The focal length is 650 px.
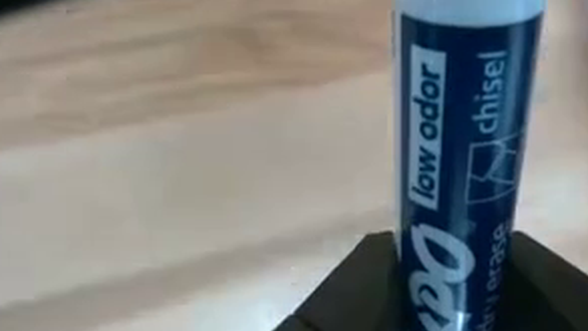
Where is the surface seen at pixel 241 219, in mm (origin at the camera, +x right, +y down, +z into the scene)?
(-14, 15, 188)

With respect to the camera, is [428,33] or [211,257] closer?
[428,33]

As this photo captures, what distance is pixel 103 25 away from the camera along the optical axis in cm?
15.7

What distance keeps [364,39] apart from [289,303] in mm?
86

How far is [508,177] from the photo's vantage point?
3.16 inches

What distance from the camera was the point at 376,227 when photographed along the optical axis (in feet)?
0.650

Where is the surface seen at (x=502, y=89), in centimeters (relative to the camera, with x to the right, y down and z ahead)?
(2.4, -0.9, 7.3)

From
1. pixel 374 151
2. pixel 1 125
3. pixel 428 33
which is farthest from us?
pixel 374 151

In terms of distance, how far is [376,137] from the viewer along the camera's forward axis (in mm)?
184

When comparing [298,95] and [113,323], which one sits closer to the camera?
[298,95]

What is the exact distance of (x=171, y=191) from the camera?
0.590 feet

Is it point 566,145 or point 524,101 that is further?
point 566,145

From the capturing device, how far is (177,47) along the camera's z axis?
162mm

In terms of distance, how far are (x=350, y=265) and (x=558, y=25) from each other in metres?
0.123

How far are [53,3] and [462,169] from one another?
0.111 metres

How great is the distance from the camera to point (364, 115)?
0.591 ft

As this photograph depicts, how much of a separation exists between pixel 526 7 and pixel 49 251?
14.9 centimetres

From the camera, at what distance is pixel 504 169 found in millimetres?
79

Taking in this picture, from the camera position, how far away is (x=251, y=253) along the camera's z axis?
0.636 feet

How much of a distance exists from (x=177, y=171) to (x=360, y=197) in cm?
5.2

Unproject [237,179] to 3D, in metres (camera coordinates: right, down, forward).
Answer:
(-0.015, 0.004, 0.182)

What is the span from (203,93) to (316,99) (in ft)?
0.096

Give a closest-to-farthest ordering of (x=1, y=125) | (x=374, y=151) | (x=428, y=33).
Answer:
(x=428, y=33), (x=1, y=125), (x=374, y=151)
